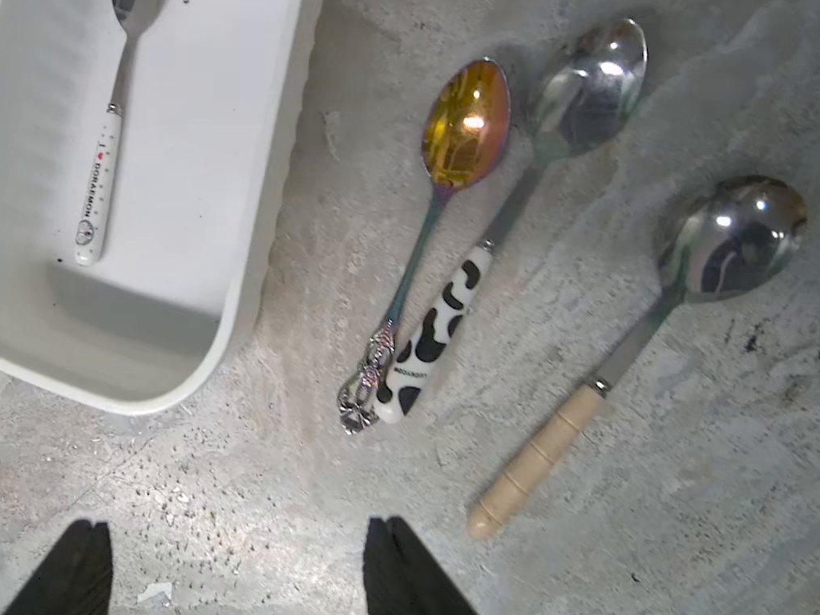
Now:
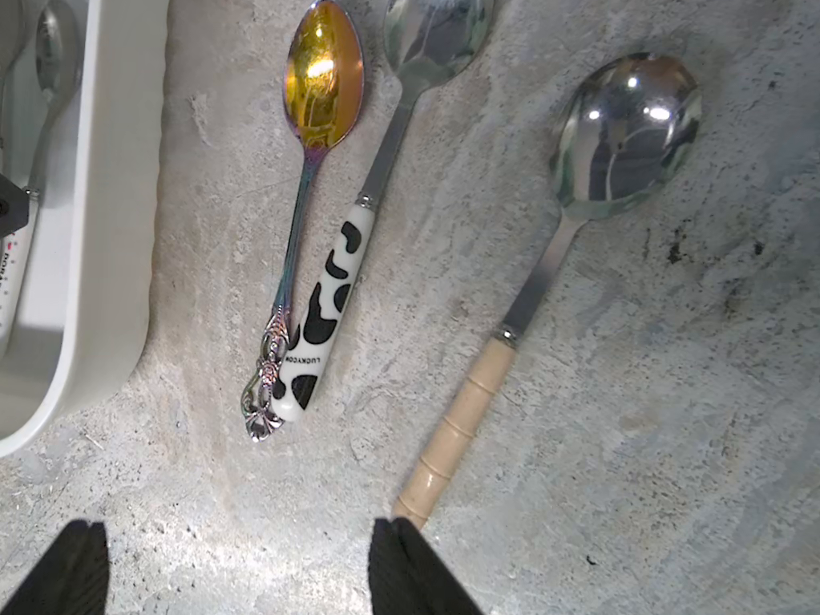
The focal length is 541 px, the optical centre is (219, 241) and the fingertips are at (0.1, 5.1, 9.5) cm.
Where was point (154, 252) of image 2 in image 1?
[271, 249]
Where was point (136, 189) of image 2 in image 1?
[272, 192]
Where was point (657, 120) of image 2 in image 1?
[774, 239]
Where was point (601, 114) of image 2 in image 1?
[729, 223]
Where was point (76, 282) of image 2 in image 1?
[238, 275]
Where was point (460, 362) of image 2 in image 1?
[549, 399]
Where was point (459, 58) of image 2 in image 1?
[599, 141]
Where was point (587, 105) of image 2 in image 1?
[714, 211]
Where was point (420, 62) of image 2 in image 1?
[558, 134]
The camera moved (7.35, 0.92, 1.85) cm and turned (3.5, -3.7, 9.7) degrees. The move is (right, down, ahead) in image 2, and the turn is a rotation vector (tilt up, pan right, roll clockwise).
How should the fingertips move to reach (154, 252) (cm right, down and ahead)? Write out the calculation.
Match in image 1: (271, 249)
Lens distortion: small
Corrected for the turn = (271, 249) rotated by (-3.5, 3.7, -9.7) degrees = (310, 270)
Disparity in x = 310 - 154 = 156 px
Pixels from centre = 310 - 219 = 91 px
Depth = (focal length * move right - pixels from centre * move ahead) / disparity = (541 * 7.35 - 91 * 1.85) / 156 = (3976.35 - 168.35) / 156 = 3808 / 156 = 24.4 cm
Right of the camera = (x - centre x) * depth / focal length = (154 - 219) * 24.4 / 541 = -2.9 cm
Down from the camera = (y - centre y) * depth / focal length = (252 - 241) * 24.4 / 541 = 0.5 cm
Offset = (right, down, depth) - fingertips = (-2.9, 0.5, 24.4) - (0.1, 5.1, 9.5) = (-3.0, -4.6, 14.9) cm
Between the fingers? no
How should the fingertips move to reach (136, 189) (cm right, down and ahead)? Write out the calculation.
Match in image 1: (272, 192)
Lens distortion: small
Corrected for the turn = (272, 192) rotated by (-3.5, 3.7, -9.7) degrees = (301, 214)
Disparity in x = 301 - 136 = 165 px
Pixels from centre = 301 - 219 = 82 px
Depth = (focal length * move right - pixels from centre * move ahead) / disparity = (541 * 7.35 - 82 * 1.85) / 165 = (3976.35 - 151.7) / 165 = 3824.65 / 165 = 23.2 cm
Right of the camera = (x - centre x) * depth / focal length = (136 - 219) * 23.2 / 541 = -3.6 cm
Down from the camera = (y - centre y) * depth / focal length = (189 - 241) * 23.2 / 541 = -2.2 cm
Offset = (right, down, depth) - fingertips = (-3.6, -2.2, 23.2) - (0.1, 5.1, 9.5) = (-3.7, -7.3, 13.7) cm
Between the fingers? no
